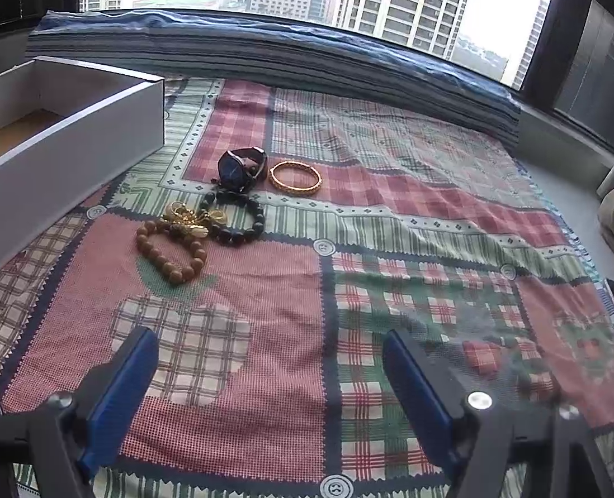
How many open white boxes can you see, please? There is one open white box.
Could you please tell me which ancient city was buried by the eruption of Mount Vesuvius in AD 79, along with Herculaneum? Pompeii
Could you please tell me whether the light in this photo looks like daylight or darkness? Daylight from the window
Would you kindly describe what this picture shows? A gripper reaches over a patchwork-patterned cloth by a window, with a few pieces of jewellery, a dark watch and an open white box lying on it.
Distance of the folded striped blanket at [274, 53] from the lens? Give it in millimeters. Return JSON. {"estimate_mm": 595}
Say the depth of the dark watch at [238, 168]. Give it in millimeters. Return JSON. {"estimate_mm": 364}
